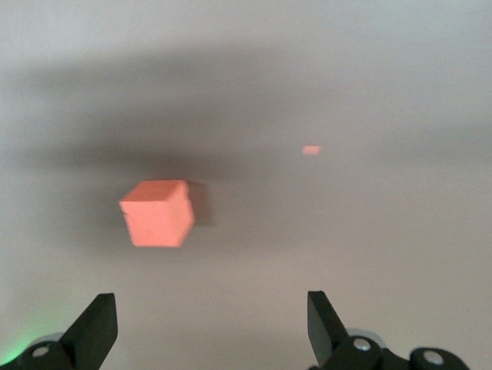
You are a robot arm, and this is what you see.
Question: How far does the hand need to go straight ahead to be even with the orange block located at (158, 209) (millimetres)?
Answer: 203 mm

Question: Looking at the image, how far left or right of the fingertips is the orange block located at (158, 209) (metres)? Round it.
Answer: 0.07 m left

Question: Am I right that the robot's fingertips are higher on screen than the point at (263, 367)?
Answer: yes

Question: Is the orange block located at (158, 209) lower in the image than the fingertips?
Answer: no

